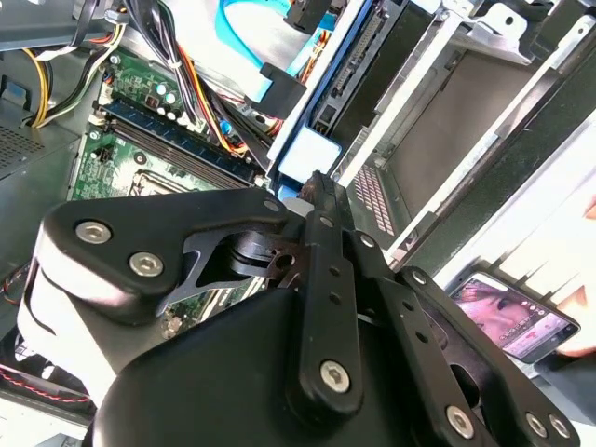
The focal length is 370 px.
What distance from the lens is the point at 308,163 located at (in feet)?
0.603

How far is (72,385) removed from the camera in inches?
11.59

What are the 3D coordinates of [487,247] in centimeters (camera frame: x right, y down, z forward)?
(20.0, 2.7, 38.4)

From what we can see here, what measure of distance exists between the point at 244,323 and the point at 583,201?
1.316 ft

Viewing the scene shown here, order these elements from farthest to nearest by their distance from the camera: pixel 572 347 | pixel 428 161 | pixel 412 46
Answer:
pixel 572 347 → pixel 428 161 → pixel 412 46

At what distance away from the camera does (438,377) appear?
2.86 inches

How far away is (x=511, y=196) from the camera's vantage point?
0.545 feet

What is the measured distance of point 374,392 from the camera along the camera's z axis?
72mm

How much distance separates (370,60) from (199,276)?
0.119m

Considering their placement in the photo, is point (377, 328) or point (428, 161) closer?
point (377, 328)

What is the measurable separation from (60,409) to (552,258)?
47.8cm

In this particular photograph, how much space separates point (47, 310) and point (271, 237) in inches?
2.30

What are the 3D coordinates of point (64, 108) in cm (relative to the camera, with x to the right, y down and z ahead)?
(-19.9, -9.7, 31.3)

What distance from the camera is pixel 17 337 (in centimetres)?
30.5

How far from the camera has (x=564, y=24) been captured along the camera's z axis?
0.451ft

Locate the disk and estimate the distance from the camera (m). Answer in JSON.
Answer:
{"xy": [307, 155], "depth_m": 0.182}

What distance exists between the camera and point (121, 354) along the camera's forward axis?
0.213 ft

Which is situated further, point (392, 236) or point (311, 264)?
point (392, 236)
